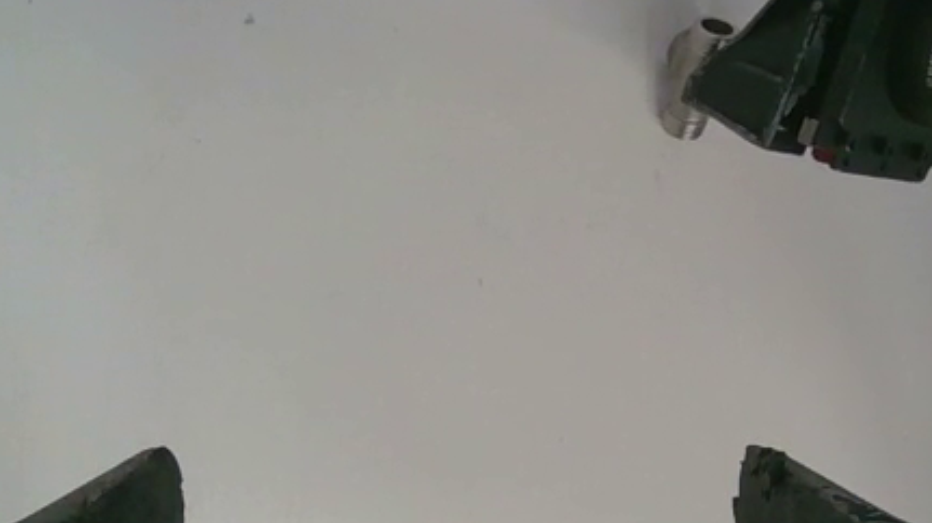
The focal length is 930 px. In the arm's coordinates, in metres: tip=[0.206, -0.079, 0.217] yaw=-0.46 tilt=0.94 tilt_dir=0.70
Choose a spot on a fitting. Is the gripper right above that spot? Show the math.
Fitting: pixel (680, 72)
Going straight down, the gripper lands at: (189, 383)
Offset right in the picture ~ 0.219 m
Offset up in the picture ~ 0.134 m
Picture right, in the arm's axes = (cos(yaw), sin(yaw)) = (cos(-0.46), sin(-0.46)) = (0.896, -0.444)
Picture up, in the arm's axes = (-sin(yaw), cos(yaw)) = (0.444, 0.896)
Move = offset right * picture right + offset up * picture up = 0.219 * (0.896, -0.444) + 0.134 * (0.444, 0.896) = (0.256, 0.023) m
Target = tip + move = (0.206, -0.079) + (0.256, 0.023) = (0.462, -0.056) m
Length of the move = sqrt(0.256**2 + 0.023**2) = 0.257 m
Lined up (within 0.02 m)? 0.257 >= 0.02, so no
